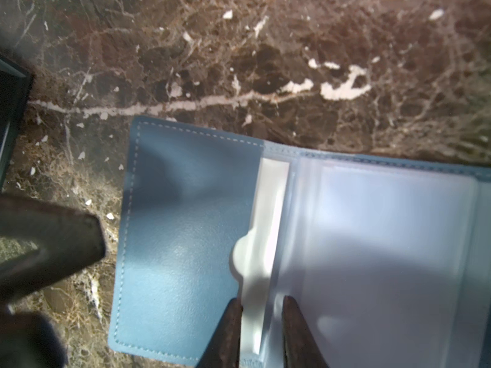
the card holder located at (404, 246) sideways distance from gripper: 57 millimetres to the right.
